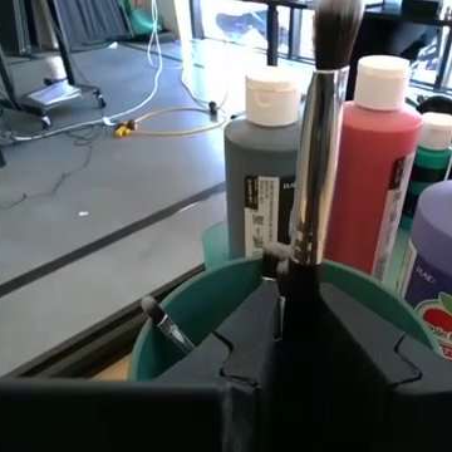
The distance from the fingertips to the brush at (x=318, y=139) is 1.9 inches.
